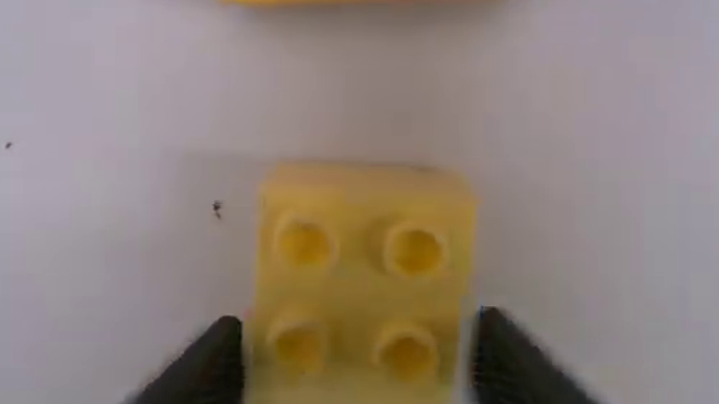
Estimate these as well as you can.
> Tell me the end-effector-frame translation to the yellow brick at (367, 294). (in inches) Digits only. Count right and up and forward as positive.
+0.0, +0.6, -0.2
